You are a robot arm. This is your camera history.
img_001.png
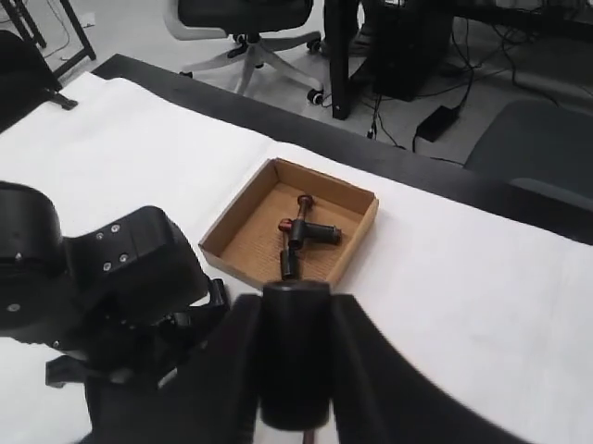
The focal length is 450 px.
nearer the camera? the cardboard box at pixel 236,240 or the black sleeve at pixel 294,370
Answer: the black sleeve
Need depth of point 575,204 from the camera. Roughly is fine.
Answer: 55 centimetres
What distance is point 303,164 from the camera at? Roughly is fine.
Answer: 62 centimetres
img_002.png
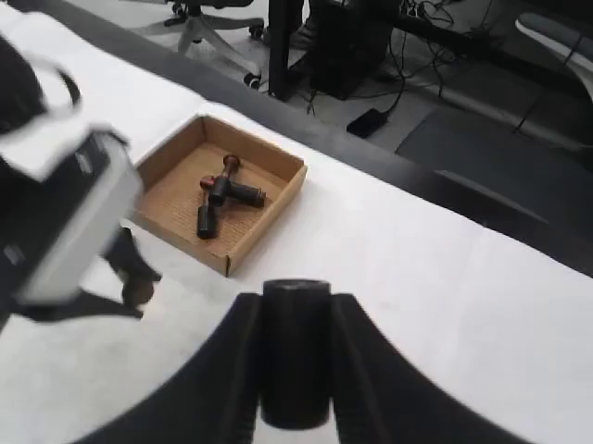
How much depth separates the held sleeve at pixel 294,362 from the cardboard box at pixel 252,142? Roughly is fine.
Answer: 43 centimetres
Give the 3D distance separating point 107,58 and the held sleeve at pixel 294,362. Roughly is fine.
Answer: 67 centimetres
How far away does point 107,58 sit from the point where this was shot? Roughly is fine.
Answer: 66 centimetres
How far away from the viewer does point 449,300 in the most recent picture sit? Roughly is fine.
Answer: 47 centimetres
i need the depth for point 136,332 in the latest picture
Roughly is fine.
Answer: 41 centimetres
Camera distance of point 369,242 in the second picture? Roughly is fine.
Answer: 50 centimetres
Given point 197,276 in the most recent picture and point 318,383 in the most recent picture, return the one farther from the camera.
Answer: point 197,276 in the most recent picture
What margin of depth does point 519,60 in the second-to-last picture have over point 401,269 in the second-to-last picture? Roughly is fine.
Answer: 132 centimetres
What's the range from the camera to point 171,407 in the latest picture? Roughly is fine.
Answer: 7 centimetres
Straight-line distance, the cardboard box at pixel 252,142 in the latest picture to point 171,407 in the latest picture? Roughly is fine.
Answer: 48 centimetres
